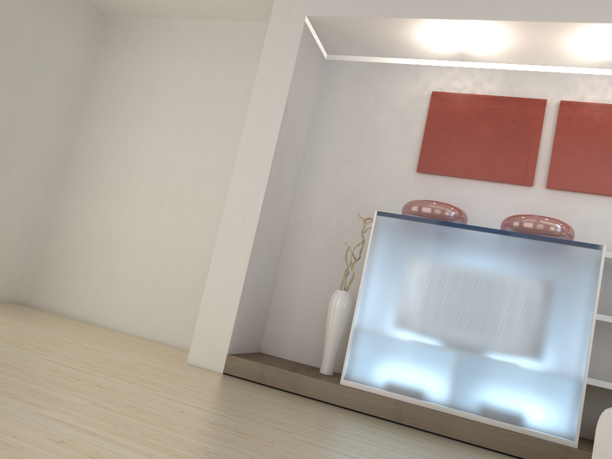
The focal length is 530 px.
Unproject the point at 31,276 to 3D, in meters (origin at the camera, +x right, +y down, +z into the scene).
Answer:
(-3.16, 0.54, 6.10)

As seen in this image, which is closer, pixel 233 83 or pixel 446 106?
pixel 446 106

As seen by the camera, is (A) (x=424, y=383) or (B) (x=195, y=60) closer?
(A) (x=424, y=383)

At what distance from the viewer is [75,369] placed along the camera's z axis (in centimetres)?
335

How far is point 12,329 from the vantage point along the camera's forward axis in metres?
4.29

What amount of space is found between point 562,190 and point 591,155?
0.37m

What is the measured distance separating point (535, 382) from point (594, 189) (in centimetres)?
176

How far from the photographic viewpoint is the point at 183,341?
210 inches

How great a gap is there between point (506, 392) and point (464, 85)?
2.78 meters

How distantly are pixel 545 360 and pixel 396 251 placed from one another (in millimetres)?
1300

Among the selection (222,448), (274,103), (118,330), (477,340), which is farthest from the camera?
(118,330)

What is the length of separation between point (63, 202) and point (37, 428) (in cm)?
452

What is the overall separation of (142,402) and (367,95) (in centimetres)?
358

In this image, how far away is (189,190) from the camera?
5.67 meters

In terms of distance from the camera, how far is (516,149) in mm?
4660

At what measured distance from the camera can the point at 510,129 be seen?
4.71 m

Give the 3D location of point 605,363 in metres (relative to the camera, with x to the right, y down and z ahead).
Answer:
(2.36, 1.05, 4.17)

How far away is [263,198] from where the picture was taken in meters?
4.58

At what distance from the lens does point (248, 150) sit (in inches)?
185

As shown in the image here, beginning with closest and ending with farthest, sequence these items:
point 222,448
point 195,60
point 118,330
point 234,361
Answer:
point 222,448, point 234,361, point 118,330, point 195,60

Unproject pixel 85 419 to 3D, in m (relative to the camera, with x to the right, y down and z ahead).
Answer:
(-1.00, 0.86, 2.40)

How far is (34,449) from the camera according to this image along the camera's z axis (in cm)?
192

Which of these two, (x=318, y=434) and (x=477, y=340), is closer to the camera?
(x=318, y=434)
